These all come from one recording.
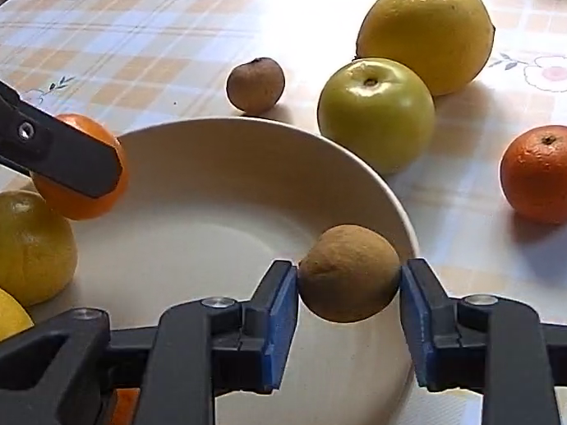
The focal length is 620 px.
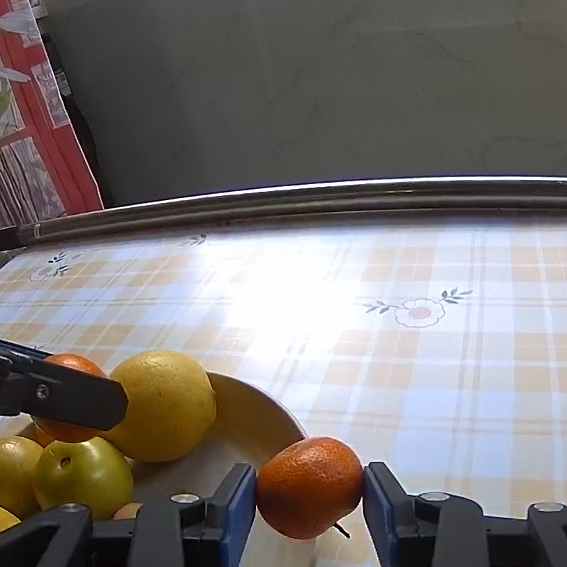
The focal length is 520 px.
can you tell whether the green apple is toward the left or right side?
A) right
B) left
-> B
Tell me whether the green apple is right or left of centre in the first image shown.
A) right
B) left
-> A
